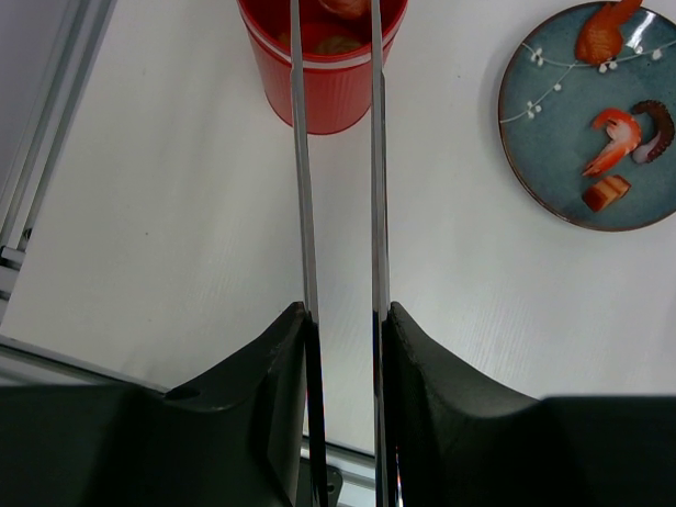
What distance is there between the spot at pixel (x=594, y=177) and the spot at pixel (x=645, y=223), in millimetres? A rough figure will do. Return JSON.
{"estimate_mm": 61}
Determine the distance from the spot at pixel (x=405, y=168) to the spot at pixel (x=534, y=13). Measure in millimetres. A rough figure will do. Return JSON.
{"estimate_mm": 199}
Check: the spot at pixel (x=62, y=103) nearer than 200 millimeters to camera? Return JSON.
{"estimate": false}
